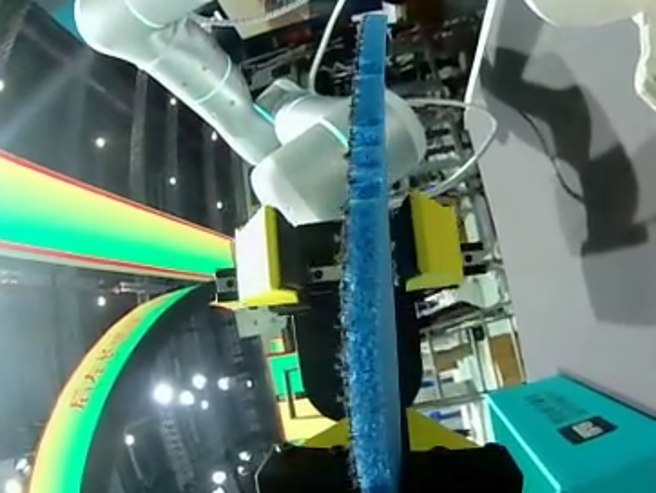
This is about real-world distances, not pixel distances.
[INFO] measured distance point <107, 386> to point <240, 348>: 3431 mm
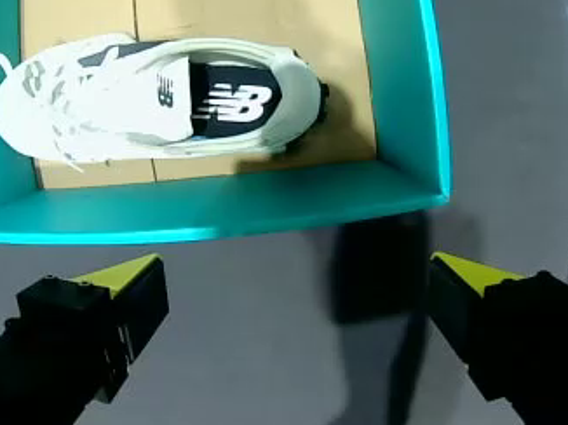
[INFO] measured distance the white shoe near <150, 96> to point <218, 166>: 119 mm
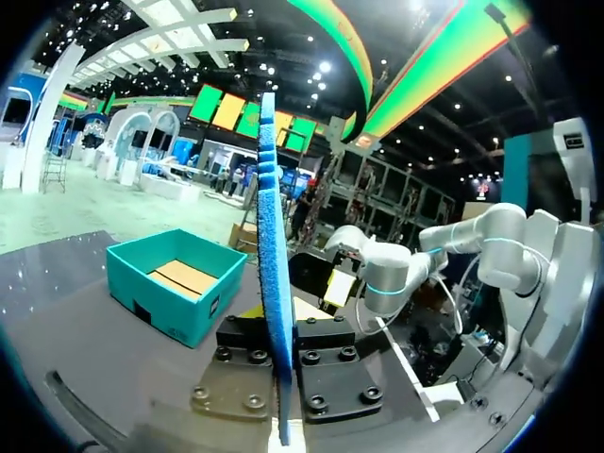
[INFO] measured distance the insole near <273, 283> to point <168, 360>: 423 mm
